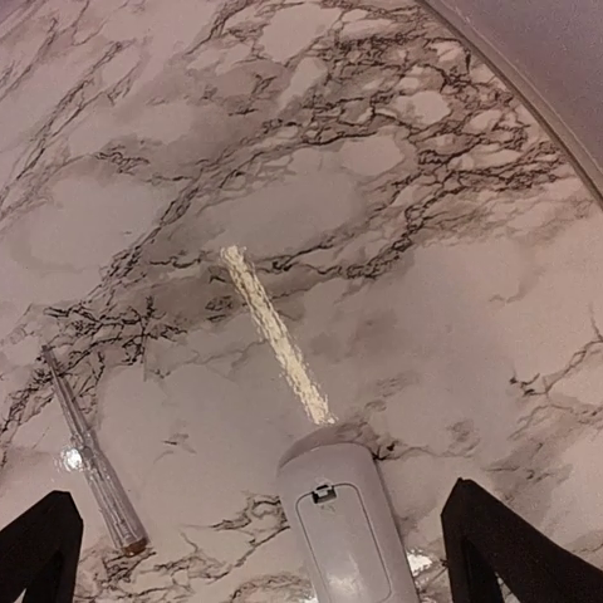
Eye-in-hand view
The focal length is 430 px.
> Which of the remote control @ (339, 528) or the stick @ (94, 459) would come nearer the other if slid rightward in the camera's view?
the stick
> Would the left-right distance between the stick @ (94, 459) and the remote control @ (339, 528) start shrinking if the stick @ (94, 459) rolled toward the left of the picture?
no
